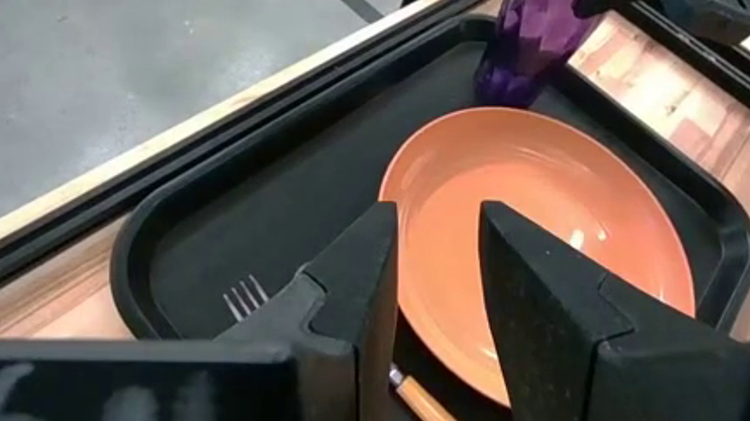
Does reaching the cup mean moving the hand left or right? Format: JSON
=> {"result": "right"}
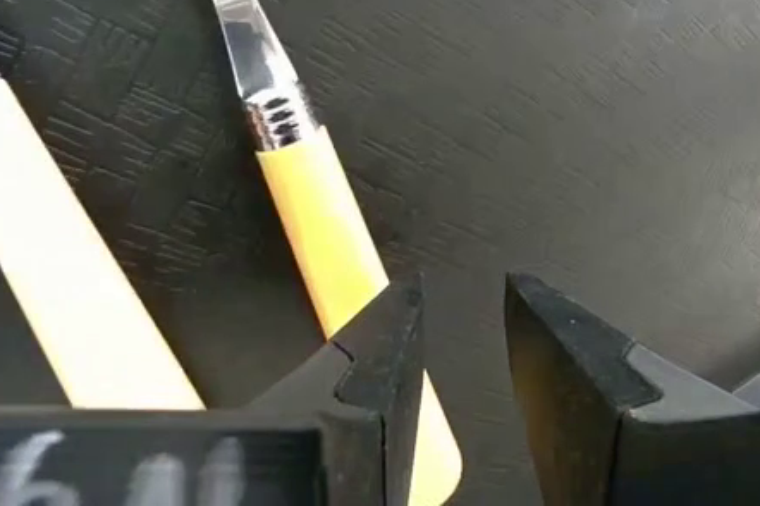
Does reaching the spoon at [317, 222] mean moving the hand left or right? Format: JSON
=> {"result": "left"}
